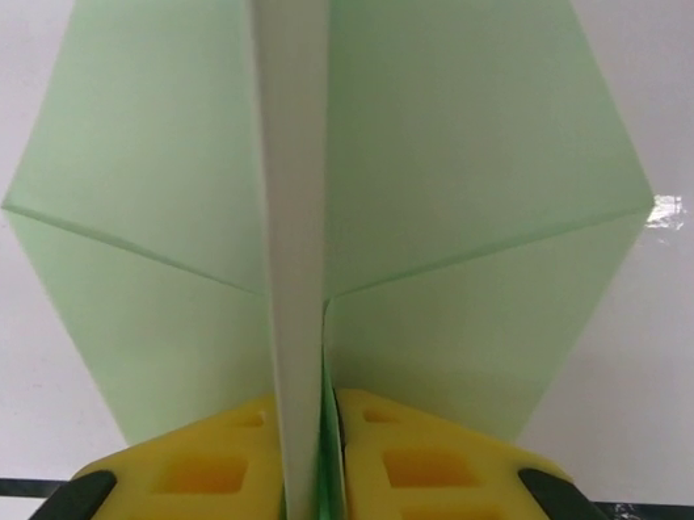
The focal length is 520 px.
With respect to the gripper tips, the lateral displacement of the paper plane at <461, 142> is 2.4 cm right.
The along-axis distance from the fingertips to the paper plane at <461, 142> works out to 1.6 cm.
Aligning the fingers with the paper plane at <461, 142>, as seen in the wrist camera, takes a vertical move of 4.6 cm up.
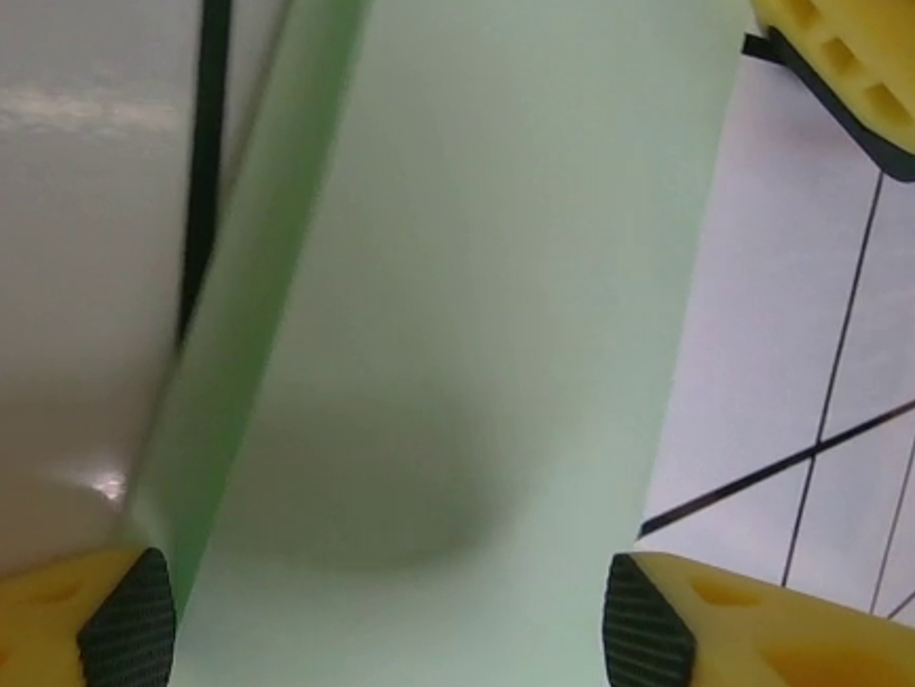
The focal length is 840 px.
With respect to the gripper tips, the lateral displacement of the paper at <518, 195> is 1.9 cm right.
The along-axis distance from the fingertips to the paper at <518, 195> works out to 4.9 cm.
Aligning the fingers with the paper at <518, 195>, as seen in the wrist camera, takes a vertical move of 2.9 cm up.
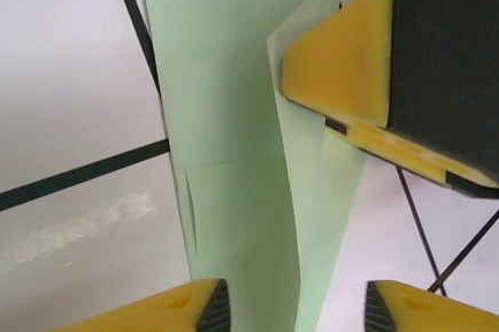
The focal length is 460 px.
With respect to the gripper tips, the lateral displacement of the folded paper at <230, 86> is 2.2 cm left.
The along-axis distance from the fingertips to the folded paper at <230, 86> works out to 7.6 cm.
Aligning the fingers with the folded paper at <230, 86>, as seen in the wrist camera, takes a vertical move of 1.9 cm up.
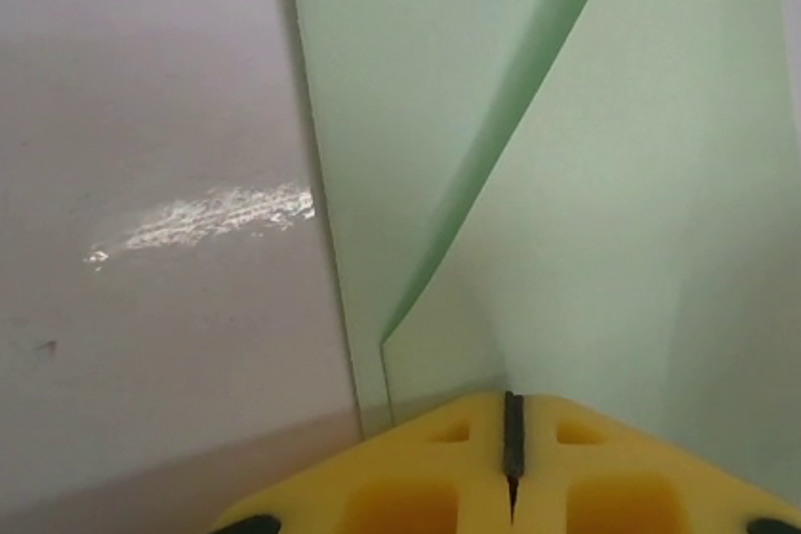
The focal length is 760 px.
With respect to the gripper tips, the lateral displacement of the mint-green paper at <542, 136> is 0.4 cm right.
The along-axis distance from the fingertips to the mint-green paper at <542, 136> works out to 2.5 cm.
Aligning the fingers with the mint-green paper at <542, 136>, as seen in the wrist camera, takes a vertical move of 2.9 cm up.
